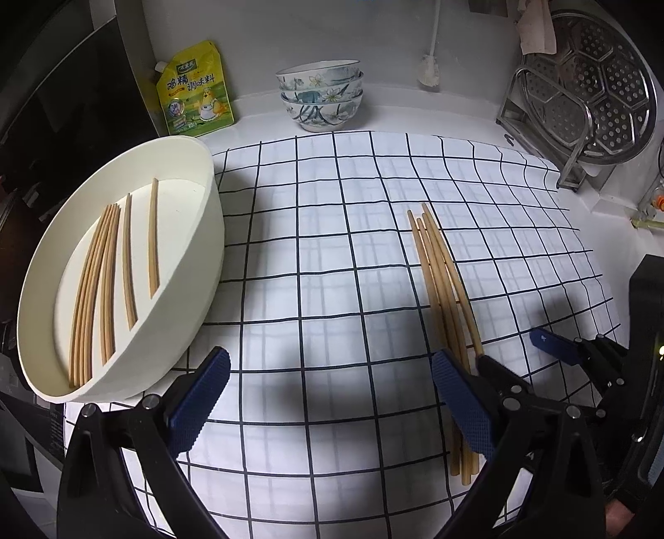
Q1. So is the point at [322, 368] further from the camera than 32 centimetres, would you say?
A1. No.

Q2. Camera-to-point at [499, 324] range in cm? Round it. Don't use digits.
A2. Eighteen centimetres.

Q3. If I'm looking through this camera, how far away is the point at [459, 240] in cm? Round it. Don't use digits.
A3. Twenty-three centimetres.

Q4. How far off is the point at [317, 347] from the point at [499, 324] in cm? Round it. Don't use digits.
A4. Sixteen centimetres.

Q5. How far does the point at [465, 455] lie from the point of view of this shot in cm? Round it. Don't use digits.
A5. Thirteen centimetres.

